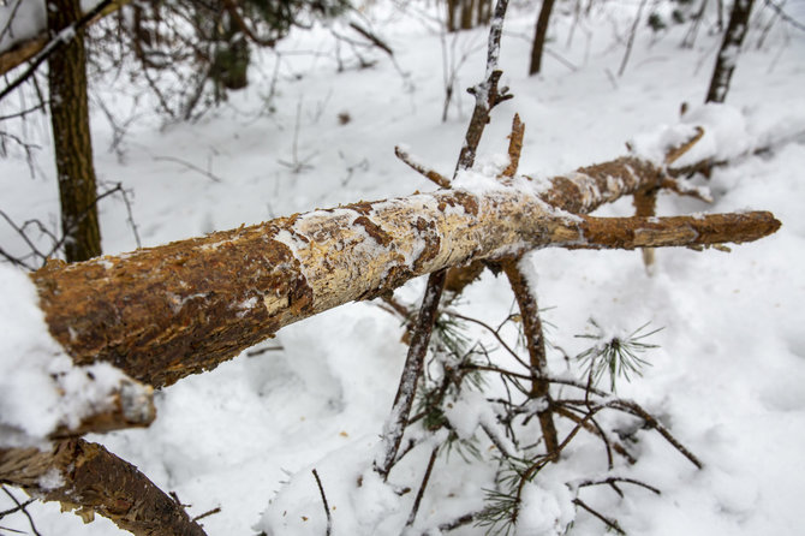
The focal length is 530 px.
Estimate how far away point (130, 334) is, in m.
0.423
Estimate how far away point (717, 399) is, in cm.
91.8
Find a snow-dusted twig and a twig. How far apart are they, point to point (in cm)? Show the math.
Snow-dusted twig: pixel (422, 487), depth ≈ 71.5 cm
Twig: pixel (411, 373), depth ≈ 74.5 cm
Offset across the image ≈ 14.9 cm
Depth offset = 74.5 − 71.5 = 3.0 cm
Distance = √(offset across the image² + depth offset²) = √(14.9² + 3.0²) = 15.2 cm
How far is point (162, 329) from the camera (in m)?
0.437
